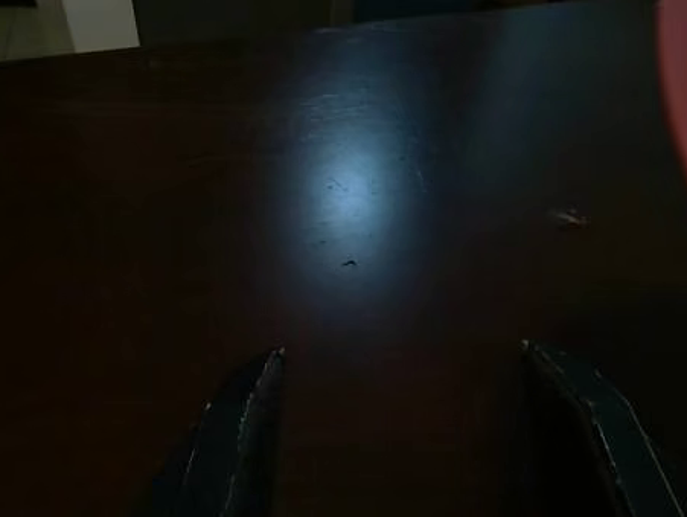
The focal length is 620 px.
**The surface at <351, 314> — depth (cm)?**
26.9

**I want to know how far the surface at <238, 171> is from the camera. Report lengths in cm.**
34.3

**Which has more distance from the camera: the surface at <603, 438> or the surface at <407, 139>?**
surface at <407, 139>

